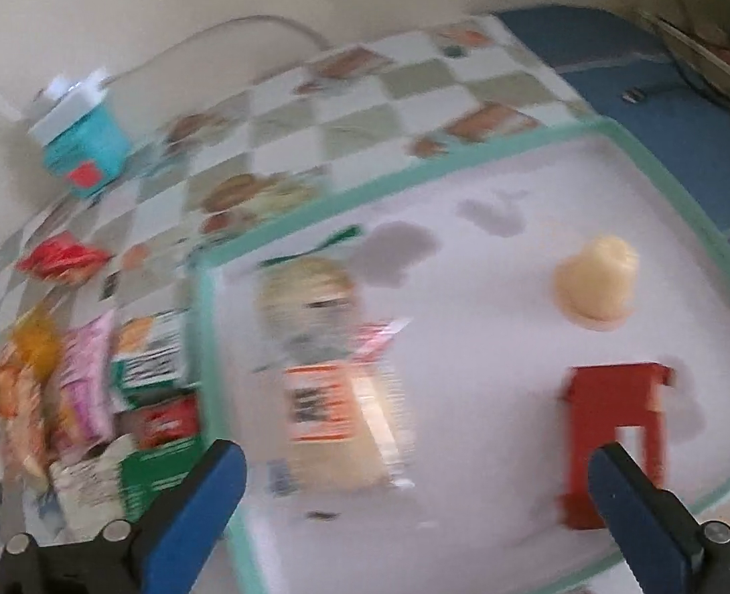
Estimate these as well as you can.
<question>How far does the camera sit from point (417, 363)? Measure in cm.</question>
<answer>Estimated at 20.5 cm.</answer>
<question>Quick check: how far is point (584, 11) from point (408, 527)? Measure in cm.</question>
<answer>The distance is about 58.6 cm.</answer>
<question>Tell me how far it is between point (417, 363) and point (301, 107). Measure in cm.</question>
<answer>The distance is about 28.3 cm.</answer>
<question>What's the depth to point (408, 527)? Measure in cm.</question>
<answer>Maybe 16.5 cm.</answer>
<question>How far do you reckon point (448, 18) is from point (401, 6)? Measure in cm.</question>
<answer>I'd say 5.7 cm.</answer>
